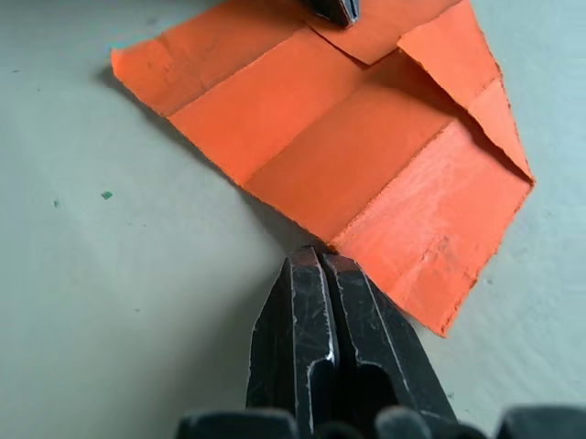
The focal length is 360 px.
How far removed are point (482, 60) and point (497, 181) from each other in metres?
0.055

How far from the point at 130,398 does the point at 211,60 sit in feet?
0.398

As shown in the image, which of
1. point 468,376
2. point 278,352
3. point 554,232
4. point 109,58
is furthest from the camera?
point 109,58

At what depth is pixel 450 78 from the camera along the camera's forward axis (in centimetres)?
12.9

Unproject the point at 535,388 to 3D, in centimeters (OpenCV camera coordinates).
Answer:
(6.2, 4.4, 9.0)

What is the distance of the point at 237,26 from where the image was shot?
6.10 inches

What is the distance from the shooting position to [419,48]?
0.130 meters

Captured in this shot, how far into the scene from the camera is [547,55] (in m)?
0.149

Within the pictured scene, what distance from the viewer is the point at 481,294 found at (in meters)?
0.101

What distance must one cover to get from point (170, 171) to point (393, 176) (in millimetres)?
74

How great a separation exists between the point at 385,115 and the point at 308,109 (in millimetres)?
28

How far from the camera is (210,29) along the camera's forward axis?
0.507 feet

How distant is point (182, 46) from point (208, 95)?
3.3 cm

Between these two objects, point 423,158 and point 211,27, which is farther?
point 211,27

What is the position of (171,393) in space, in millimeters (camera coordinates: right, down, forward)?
(-30, 44, 88)

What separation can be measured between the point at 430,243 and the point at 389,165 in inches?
1.08

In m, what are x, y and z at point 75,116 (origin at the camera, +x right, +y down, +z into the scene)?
(-0.082, -0.038, 0.133)

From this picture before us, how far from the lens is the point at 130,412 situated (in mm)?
86

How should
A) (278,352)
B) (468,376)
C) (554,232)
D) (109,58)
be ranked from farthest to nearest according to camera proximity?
(109,58), (554,232), (468,376), (278,352)

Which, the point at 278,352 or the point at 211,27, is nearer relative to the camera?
the point at 278,352

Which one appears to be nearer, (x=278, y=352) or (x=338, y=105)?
(x=278, y=352)

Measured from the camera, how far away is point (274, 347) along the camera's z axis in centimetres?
6.3

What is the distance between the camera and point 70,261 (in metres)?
0.106
